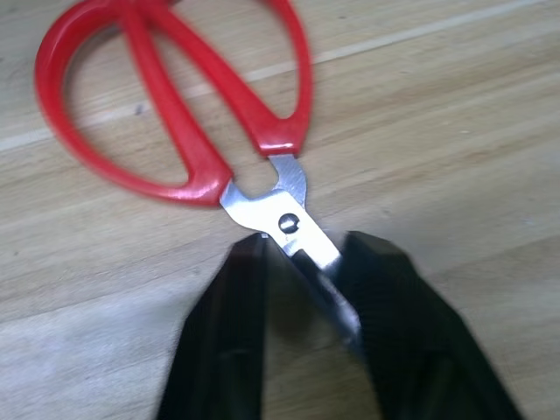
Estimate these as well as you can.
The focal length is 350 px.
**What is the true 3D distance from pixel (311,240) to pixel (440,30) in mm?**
Approximately 93 millimeters

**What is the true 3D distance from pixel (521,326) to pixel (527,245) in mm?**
Approximately 25 millimeters

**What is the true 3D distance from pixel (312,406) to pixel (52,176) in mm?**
Approximately 107 millimeters

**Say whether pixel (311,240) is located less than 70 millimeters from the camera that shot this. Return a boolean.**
False

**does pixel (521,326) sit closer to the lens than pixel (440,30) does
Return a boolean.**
True

